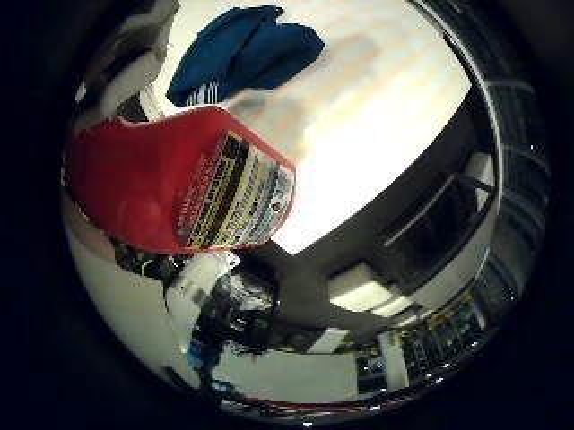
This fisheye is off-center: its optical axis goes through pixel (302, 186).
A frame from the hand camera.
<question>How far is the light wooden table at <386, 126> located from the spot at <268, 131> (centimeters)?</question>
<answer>around 27.9cm</answer>
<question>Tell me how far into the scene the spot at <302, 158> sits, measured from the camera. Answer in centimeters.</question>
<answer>around 30.4cm</answer>
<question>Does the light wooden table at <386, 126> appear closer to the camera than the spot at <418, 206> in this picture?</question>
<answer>yes</answer>
